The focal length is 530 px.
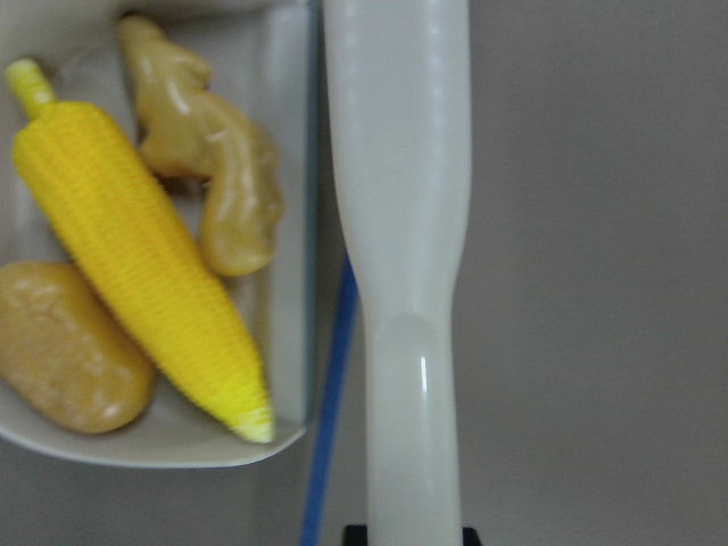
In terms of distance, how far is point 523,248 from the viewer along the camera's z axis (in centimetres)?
26.8

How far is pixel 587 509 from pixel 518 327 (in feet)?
0.355

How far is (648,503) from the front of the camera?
28.2cm

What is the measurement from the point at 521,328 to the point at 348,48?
0.594 ft

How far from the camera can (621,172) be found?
25.8 cm

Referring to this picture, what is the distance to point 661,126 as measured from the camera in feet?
0.832

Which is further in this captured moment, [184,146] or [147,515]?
[147,515]

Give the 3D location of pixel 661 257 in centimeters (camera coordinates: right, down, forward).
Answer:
(14.8, -0.7, 26.4)

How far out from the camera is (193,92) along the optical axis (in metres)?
0.249

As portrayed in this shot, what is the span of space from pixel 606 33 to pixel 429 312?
194mm

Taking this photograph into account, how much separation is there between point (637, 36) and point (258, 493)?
0.305m

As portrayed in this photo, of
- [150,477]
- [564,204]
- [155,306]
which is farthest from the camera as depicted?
[150,477]

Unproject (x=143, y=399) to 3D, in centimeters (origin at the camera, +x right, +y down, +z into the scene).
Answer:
(-11.0, 6.4, 26.1)

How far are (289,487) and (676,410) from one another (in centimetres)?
21.1

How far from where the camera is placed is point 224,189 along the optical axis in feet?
0.807

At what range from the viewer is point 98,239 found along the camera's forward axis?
0.236m

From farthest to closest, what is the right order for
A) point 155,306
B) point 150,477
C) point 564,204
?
1. point 150,477
2. point 564,204
3. point 155,306

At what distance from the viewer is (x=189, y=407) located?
28.5cm

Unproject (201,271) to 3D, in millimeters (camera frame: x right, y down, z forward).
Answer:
(-78, 0, 252)

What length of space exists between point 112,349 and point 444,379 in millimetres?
179

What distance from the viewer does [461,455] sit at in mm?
284

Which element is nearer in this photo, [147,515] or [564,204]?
[564,204]

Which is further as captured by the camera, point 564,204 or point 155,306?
point 564,204
